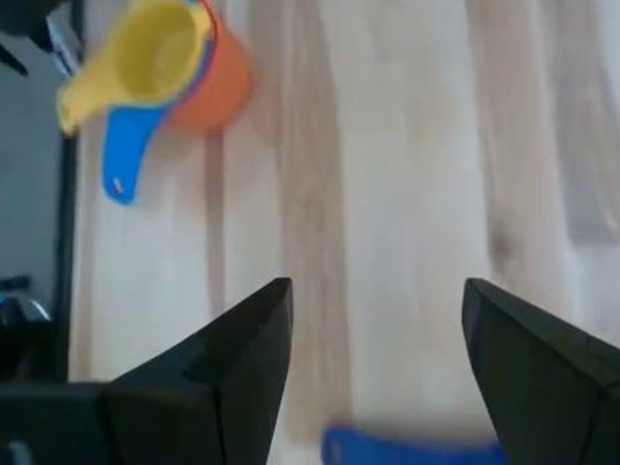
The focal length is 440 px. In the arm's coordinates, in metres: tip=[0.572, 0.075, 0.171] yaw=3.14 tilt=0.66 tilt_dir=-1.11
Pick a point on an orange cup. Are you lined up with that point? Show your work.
Orange cup: pixel (223, 72)
Where the gripper would land, going straight down: (453, 314)
Gap right in the image ≈ -0.131 m
Gap up in the image ≈ 0.154 m
Image right, in the arm's axes = (cos(yaw), sin(yaw)) = (cos(3.14), sin(3.14)) = (-1.000, 0.002)
Image up, in the arm's axes = (-sin(yaw), cos(yaw)) = (-0.002, -1.000)
Move = gap right · image right + gap up · image up = -0.131 · (-1.000, 0.002) + 0.154 · (-0.002, -1.000) = (0.131, -0.154) m
Goal = tip + move = (0.572, 0.075) + (0.131, -0.154) = (0.703, -0.079) m
Distance to move = √(0.131² + (-0.154)²) = 0.202 m
Lined up (within 0.02 m)? 0.202 ≥ 0.02, so no
